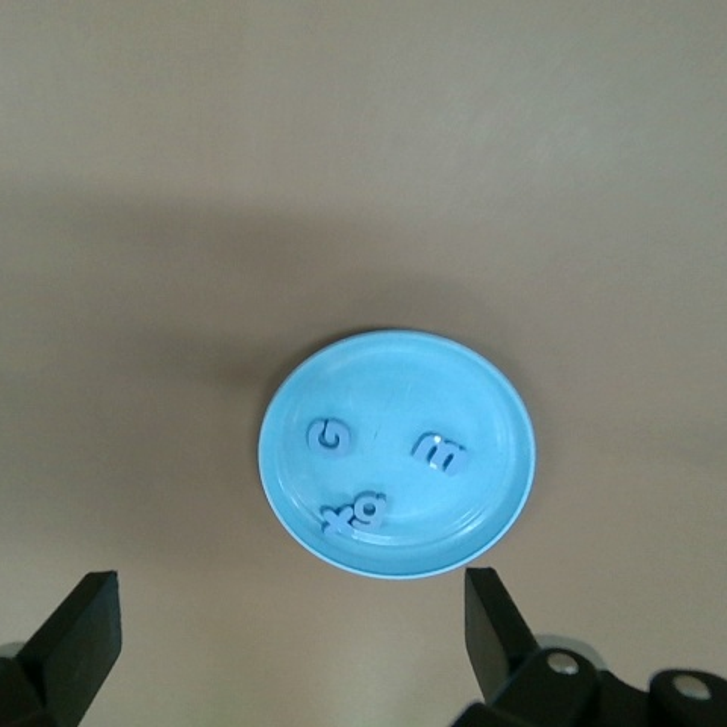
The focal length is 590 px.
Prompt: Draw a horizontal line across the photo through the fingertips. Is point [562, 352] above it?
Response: yes

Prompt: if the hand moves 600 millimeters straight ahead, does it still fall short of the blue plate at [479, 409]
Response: no

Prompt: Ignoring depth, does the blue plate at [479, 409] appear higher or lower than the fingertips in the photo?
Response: higher

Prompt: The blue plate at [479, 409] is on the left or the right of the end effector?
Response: right

